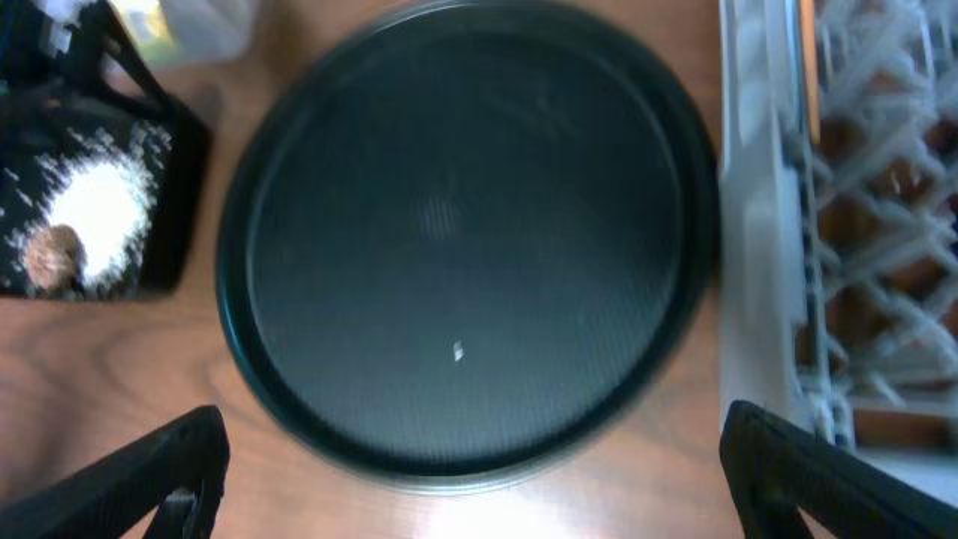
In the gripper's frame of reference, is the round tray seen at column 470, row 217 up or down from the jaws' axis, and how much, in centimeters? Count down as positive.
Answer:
4.2
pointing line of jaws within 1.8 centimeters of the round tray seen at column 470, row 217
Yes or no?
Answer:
No
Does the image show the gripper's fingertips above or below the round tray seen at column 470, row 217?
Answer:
Below
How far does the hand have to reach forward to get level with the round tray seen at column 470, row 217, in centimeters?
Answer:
26.0
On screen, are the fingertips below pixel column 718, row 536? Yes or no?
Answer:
No
